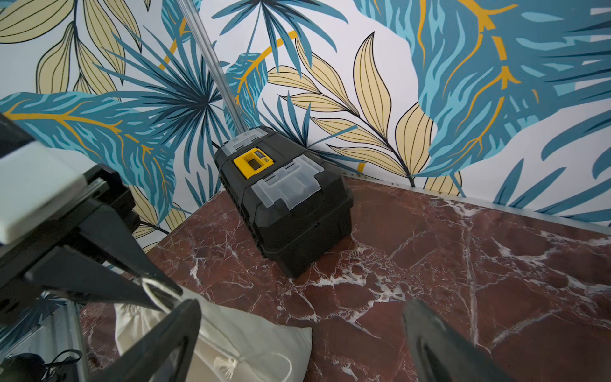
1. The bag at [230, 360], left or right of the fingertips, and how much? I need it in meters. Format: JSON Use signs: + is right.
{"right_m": -0.063}
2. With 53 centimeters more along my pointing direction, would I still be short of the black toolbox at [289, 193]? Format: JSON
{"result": false}
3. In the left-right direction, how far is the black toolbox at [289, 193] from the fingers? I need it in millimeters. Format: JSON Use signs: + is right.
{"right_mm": -22}
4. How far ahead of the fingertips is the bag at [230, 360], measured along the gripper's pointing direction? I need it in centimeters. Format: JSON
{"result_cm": 4.3}
